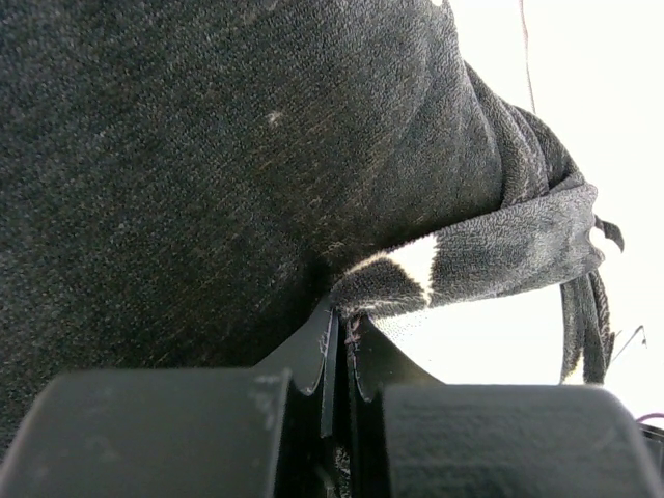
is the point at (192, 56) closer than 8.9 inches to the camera yes
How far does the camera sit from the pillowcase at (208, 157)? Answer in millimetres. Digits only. 99
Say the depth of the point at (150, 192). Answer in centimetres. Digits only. 9.3
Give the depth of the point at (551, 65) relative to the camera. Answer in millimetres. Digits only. 437
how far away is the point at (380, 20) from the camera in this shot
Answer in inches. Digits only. 5.0
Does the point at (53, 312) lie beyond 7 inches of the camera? no
